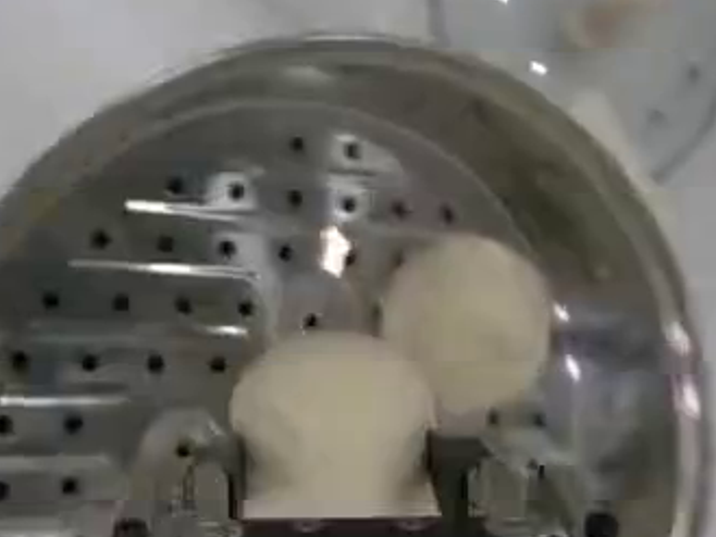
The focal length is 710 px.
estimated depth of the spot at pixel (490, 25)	52 cm
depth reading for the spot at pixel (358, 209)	30 cm
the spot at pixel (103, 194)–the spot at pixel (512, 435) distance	21 cm
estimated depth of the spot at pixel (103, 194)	26 cm
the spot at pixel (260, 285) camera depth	29 cm
